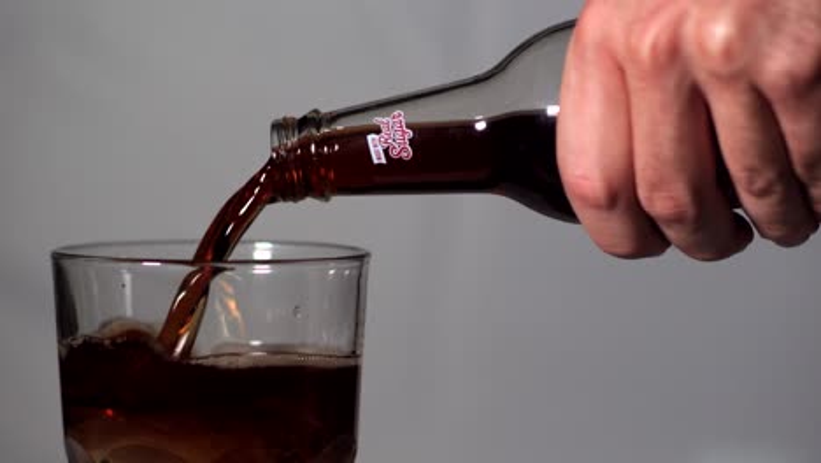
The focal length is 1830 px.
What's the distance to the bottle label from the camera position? 560 millimetres
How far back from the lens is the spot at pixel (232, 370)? 517 millimetres
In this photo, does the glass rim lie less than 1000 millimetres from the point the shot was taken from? yes
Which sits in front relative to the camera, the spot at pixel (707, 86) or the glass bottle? the spot at pixel (707, 86)
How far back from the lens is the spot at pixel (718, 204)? 514 millimetres
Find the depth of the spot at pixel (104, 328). 523 millimetres
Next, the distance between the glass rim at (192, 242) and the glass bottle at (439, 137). 88 millimetres
